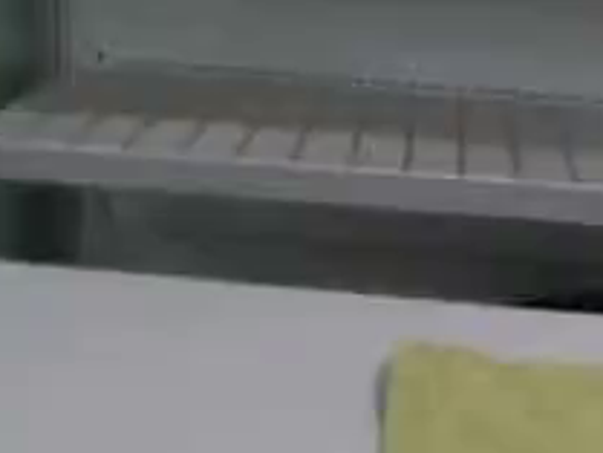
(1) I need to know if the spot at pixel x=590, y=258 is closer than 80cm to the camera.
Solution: No
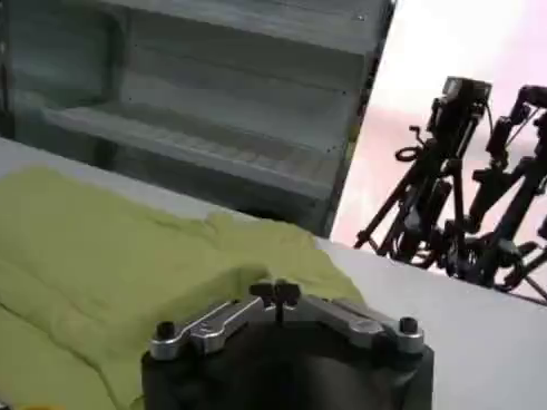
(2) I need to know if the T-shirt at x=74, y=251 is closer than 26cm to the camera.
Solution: No
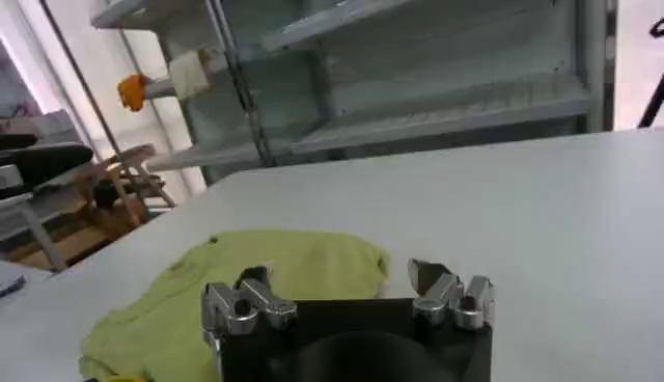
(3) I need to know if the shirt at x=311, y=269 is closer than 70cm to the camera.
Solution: Yes
